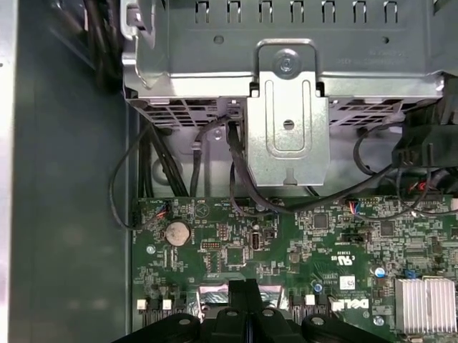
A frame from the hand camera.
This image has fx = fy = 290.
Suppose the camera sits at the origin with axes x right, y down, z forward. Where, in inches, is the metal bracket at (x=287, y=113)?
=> [1.4, -1.4, 6.5]
